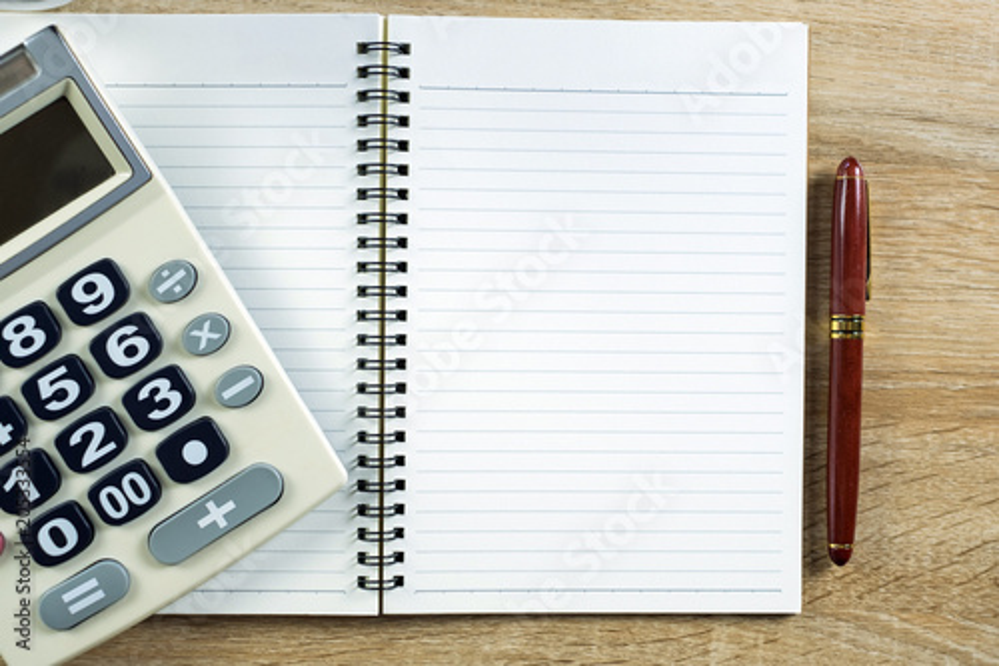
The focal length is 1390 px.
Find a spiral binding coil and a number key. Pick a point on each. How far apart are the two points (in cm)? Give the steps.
Spiral binding coil: pixel (380, 307), depth ≈ 48.2 cm
Number key: pixel (94, 293), depth ≈ 44.1 cm
Difference across the image ≈ 8.7 cm
Depth difference = 48.2 − 44.1 = 4.1 cm
Straight-line distance = √(difference across the image² + depth difference²) = √(8.7² + 4.1²) = 9.6 cm
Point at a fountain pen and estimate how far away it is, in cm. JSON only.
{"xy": [846, 351], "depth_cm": 48.1}
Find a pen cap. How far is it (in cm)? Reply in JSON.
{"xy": [850, 241], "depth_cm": 48.0}
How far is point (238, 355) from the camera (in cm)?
44.6
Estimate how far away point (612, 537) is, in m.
0.48
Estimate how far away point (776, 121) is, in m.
0.49
